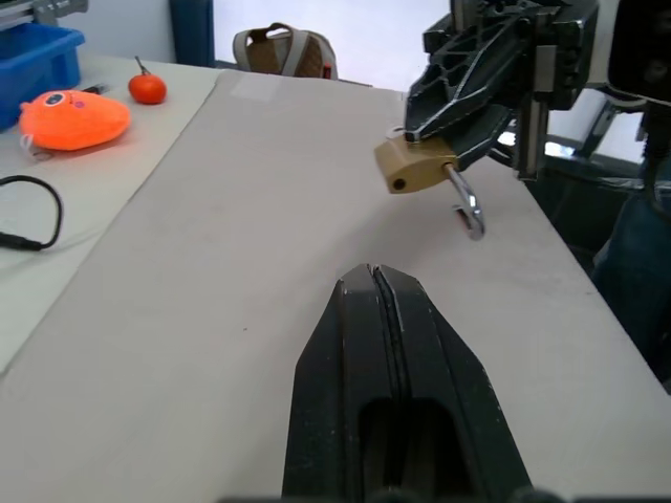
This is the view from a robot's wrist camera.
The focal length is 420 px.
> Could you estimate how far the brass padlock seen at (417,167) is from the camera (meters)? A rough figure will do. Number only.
0.13
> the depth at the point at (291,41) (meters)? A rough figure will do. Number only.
1.21
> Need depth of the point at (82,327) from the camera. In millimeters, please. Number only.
237
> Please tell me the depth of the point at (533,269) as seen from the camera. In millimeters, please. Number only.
329
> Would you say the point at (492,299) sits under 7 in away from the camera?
no
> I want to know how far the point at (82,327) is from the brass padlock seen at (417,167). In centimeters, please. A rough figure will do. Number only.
22
